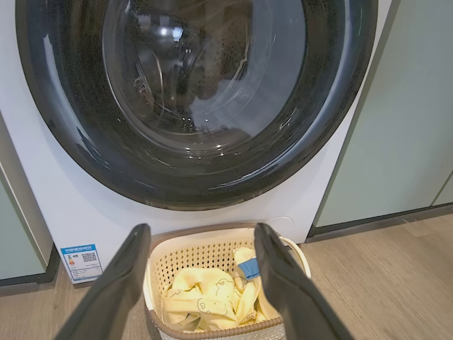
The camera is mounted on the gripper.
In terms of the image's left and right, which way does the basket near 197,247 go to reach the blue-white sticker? Left.
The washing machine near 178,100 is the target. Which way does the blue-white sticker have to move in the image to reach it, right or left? Right.
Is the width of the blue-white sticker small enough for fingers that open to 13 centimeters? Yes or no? Yes.
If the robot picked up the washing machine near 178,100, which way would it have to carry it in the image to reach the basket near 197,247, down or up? Down.
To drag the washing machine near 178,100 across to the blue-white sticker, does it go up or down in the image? Down.
